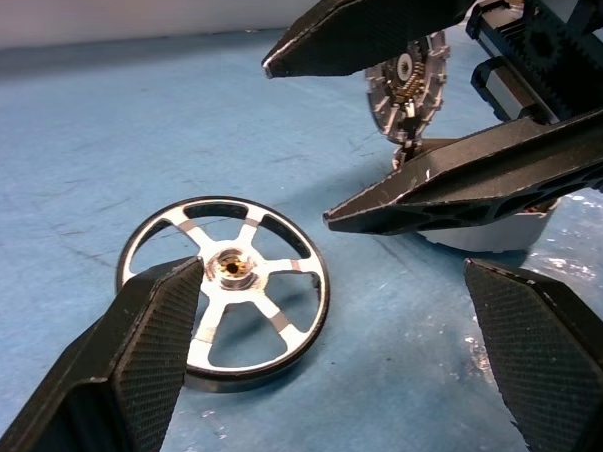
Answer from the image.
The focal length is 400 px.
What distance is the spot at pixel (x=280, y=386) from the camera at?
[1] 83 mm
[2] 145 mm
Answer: [2]
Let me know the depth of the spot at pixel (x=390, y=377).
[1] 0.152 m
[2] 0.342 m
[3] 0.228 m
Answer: [1]
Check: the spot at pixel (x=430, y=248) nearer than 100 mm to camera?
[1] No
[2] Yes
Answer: [1]
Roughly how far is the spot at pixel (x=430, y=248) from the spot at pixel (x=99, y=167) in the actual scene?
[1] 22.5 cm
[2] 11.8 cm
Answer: [1]
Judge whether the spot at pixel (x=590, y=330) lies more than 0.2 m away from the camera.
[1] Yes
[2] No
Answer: [2]
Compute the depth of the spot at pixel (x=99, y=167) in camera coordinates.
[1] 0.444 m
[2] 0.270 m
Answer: [2]
